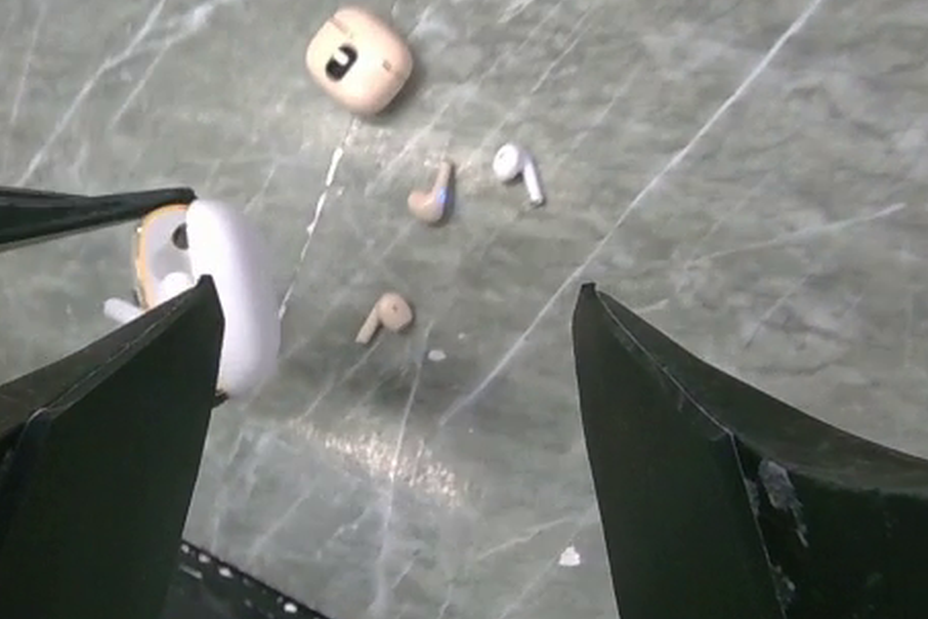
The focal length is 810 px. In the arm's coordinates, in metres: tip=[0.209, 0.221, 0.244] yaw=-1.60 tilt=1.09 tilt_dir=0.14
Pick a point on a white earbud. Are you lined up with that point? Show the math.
White earbud: pixel (515, 164)
Spot straight below the gripper: (575, 338)
Gap right in the picture ~ -0.023 m
Gap up in the picture ~ 0.080 m
Picture right, in the arm's axes = (cos(yaw), sin(yaw)) = (cos(-1.60), sin(-1.60)) = (-0.029, -1.000)
Picture up, in the arm's axes = (-sin(yaw), cos(yaw)) = (1.000, -0.029)
Move = gap right * picture right + gap up * picture up = -0.023 * (-0.029, -1.000) + 0.080 * (1.000, -0.029) = (0.081, 0.021) m
Target = tip + move = (0.209, 0.221) + (0.081, 0.021) = (0.290, 0.242) m
Length of the move = sqrt(0.081**2 + 0.021**2) = 0.084 m
Lined up (within 0.02 m)? 0.084 >= 0.02, so no
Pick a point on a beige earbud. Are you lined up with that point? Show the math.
Beige earbud: pixel (429, 205)
Spot straight below the gripper: (575, 338)
Gap right in the picture ~ -0.065 m
Gap up in the picture ~ 0.062 m
Picture right, in the arm's axes = (cos(yaw), sin(yaw)) = (cos(-1.60), sin(-1.60)) = (-0.029, -1.000)
Picture up, in the arm's axes = (-sin(yaw), cos(yaw)) = (1.000, -0.029)
Move = gap right * picture right + gap up * picture up = -0.065 * (-0.029, -1.000) + 0.062 * (1.000, -0.029) = (0.064, 0.063) m
Target = tip + move = (0.209, 0.221) + (0.064, 0.063) = (0.273, 0.284) m
Length of the move = sqrt(0.064**2 + 0.063**2) = 0.090 m
Lined up (within 0.02 m)? 0.090 >= 0.02, so no
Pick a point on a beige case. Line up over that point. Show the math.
Beige case: pixel (359, 58)
Spot straight below the gripper: (575, 338)
Gap right in the picture ~ -0.097 m
Gap up in the picture ~ 0.135 m
Picture right, in the arm's axes = (cos(yaw), sin(yaw)) = (cos(-1.60), sin(-1.60)) = (-0.029, -1.000)
Picture up, in the arm's axes = (-sin(yaw), cos(yaw)) = (1.000, -0.029)
Move = gap right * picture right + gap up * picture up = -0.097 * (-0.029, -1.000) + 0.135 * (1.000, -0.029) = (0.138, 0.093) m
Target = tip + move = (0.209, 0.221) + (0.138, 0.093) = (0.347, 0.314) m
Length of the move = sqrt(0.138**2 + 0.093**2) = 0.166 m
Already lined up (within 0.02 m)? 0.166 >= 0.02, so no
